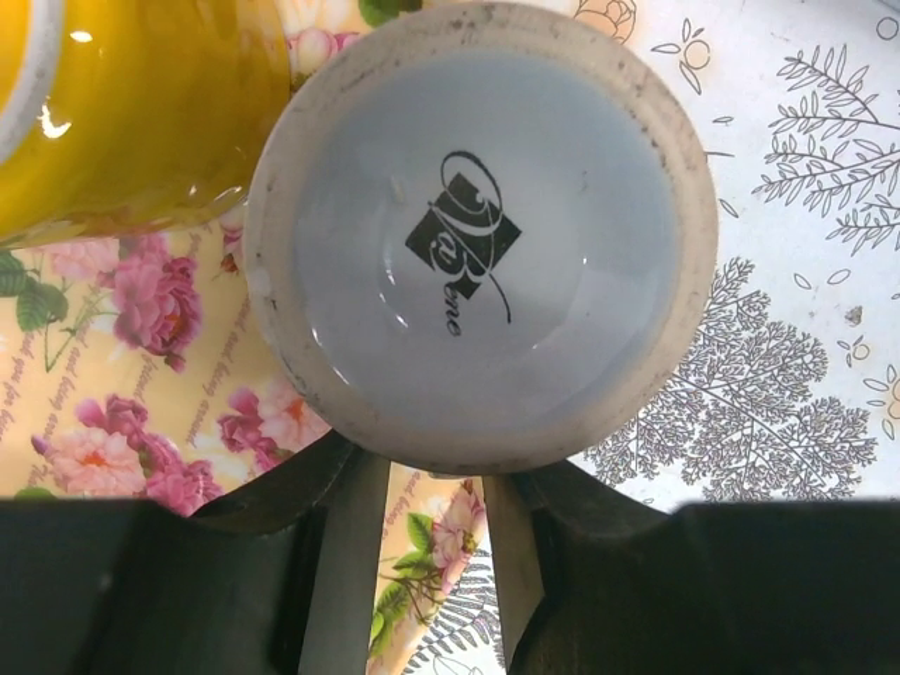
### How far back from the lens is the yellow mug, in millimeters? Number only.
88

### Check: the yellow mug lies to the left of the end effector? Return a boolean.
True

